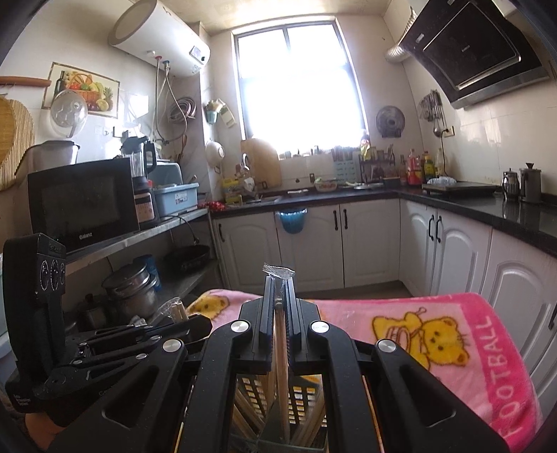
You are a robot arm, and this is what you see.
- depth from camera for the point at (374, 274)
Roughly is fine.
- 54 inches
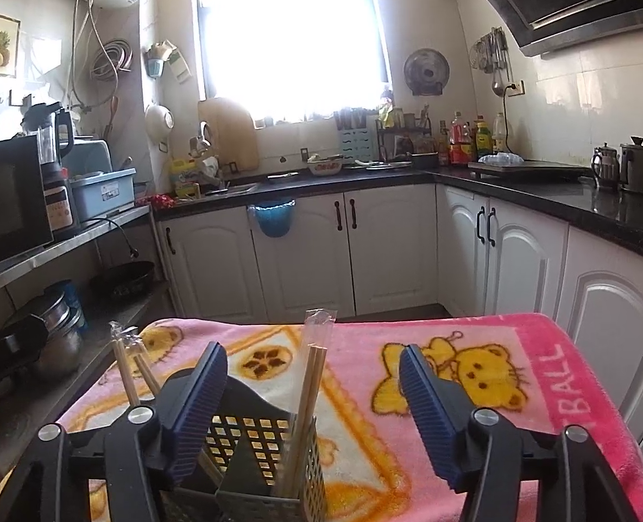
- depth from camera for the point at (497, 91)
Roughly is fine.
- 58 inches
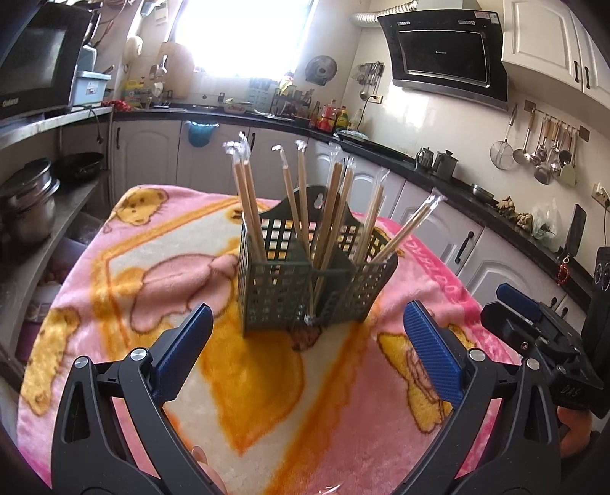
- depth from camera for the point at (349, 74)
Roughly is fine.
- 70 inches
